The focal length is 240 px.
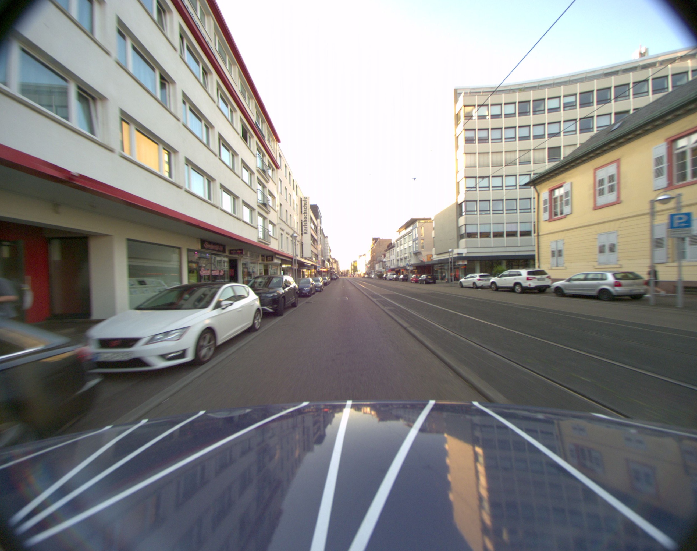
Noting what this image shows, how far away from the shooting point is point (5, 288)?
4.34 m

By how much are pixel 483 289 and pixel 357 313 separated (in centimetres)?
1659

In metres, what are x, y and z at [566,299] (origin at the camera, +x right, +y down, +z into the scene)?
(12.29, 1.17, 13.88)

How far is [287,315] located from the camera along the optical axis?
1047cm

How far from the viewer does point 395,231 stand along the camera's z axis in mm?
76144

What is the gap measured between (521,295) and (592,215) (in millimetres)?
6779

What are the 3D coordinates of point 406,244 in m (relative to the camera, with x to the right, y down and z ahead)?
(15.02, -8.95, 64.90)

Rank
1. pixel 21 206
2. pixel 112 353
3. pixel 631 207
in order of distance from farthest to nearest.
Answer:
pixel 631 207, pixel 21 206, pixel 112 353

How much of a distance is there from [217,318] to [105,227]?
17.1 ft

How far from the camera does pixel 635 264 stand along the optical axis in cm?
1371

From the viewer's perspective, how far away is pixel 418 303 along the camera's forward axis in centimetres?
1290

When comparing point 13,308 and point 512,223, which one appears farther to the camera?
point 512,223

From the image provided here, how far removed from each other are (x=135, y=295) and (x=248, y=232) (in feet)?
31.5

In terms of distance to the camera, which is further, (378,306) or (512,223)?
(512,223)

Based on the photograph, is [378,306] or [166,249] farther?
[378,306]

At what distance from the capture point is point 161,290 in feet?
32.2

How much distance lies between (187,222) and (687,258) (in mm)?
21652

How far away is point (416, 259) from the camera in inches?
2274

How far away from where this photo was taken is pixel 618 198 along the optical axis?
14.5 meters

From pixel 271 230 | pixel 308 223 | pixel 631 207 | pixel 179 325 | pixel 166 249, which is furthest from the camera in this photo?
pixel 308 223

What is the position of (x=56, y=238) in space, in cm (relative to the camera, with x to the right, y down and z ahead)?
(-845, -113, 706)

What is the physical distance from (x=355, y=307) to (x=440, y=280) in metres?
33.8

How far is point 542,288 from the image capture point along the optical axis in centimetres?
1621
